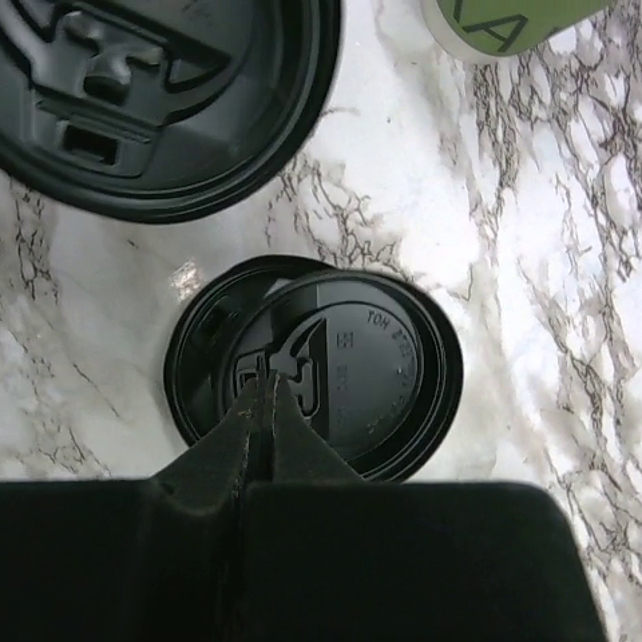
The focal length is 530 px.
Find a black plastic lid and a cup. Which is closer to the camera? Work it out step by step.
Black plastic lid: pixel (364, 348), depth: about 19.8 cm
Cup: pixel (478, 30), depth: about 22.9 cm
Comparison: 19.8 < 22.9
Closer to the camera: black plastic lid
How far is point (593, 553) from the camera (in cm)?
27.8
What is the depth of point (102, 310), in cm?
20.4
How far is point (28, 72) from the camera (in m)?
0.10
